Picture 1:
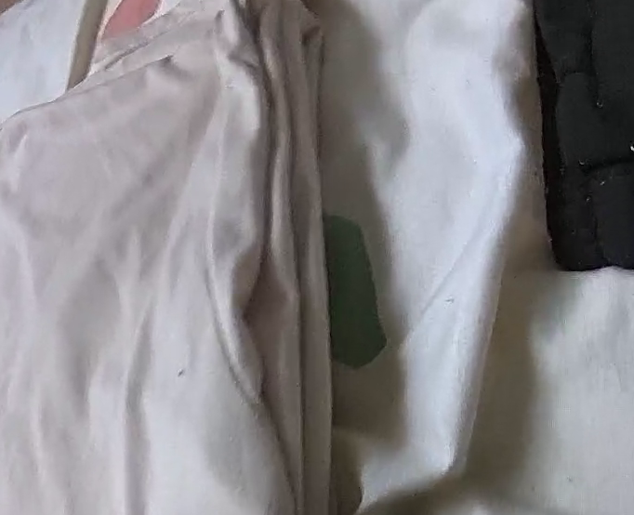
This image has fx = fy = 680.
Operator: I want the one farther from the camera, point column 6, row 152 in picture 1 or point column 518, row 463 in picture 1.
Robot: point column 6, row 152 in picture 1
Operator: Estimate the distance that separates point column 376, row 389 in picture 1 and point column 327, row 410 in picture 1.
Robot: around 1.5 cm
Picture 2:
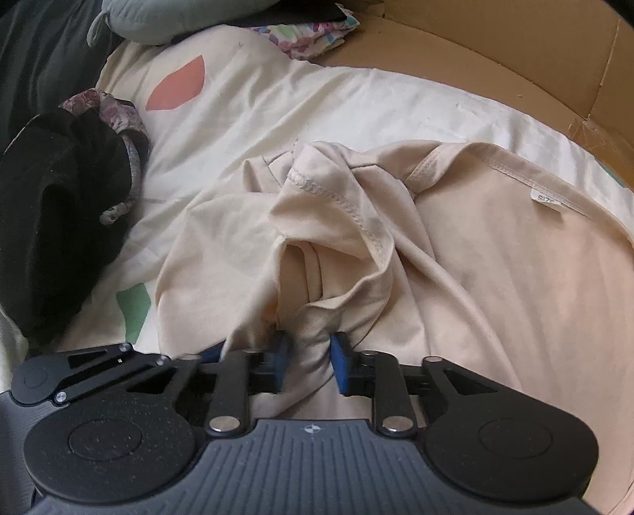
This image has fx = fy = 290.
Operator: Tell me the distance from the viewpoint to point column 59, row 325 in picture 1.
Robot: around 21.9 cm
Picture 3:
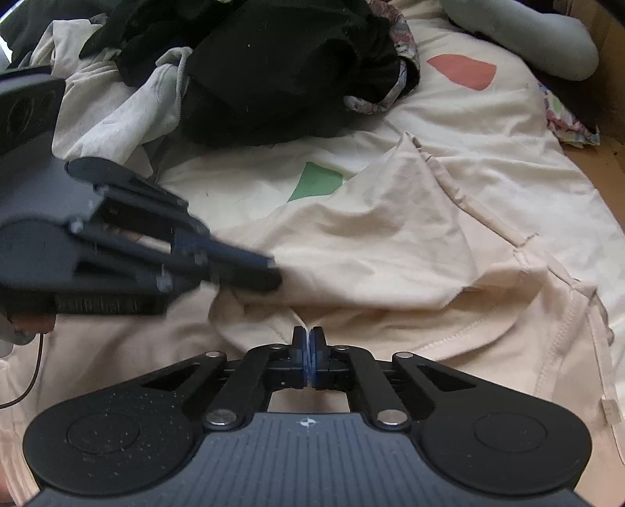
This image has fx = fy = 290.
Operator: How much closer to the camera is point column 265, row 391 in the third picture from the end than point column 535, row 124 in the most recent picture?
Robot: 6.4 cm
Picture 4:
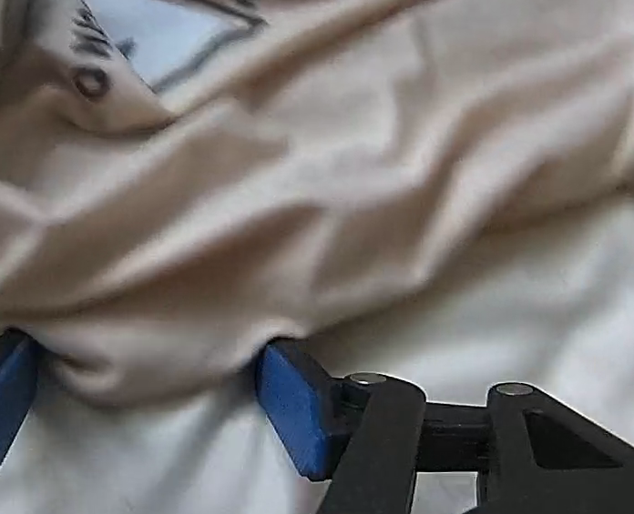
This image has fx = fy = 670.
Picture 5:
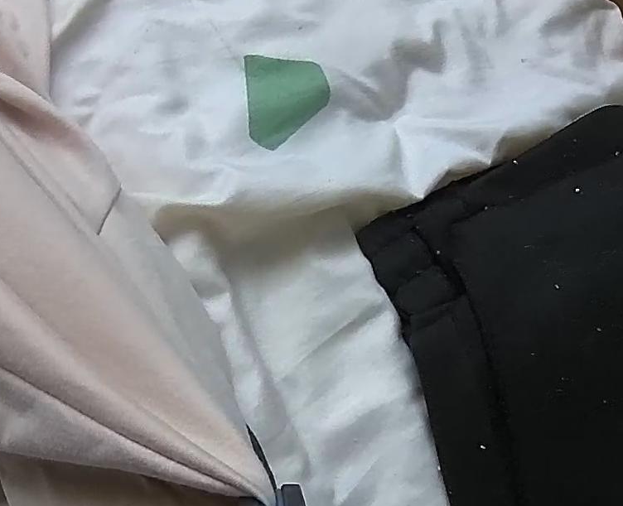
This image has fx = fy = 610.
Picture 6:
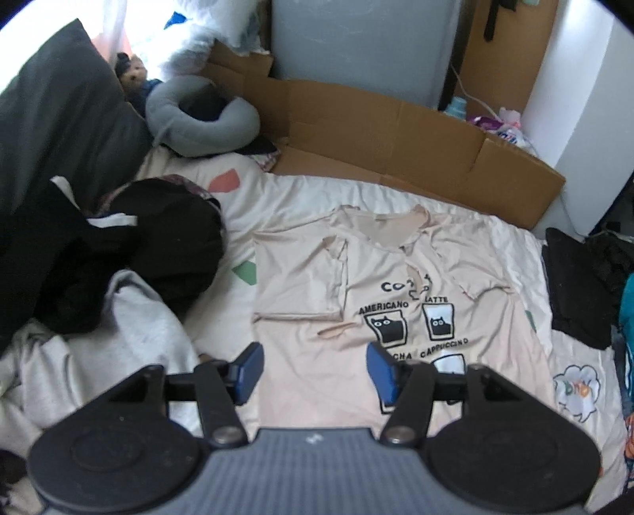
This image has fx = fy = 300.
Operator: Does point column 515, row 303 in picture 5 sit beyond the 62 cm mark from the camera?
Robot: no
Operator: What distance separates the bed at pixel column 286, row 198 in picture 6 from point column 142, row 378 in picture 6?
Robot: around 59.1 cm
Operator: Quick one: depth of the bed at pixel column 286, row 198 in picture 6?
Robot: around 63.3 cm
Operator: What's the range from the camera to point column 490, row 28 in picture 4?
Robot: around 20.5 cm
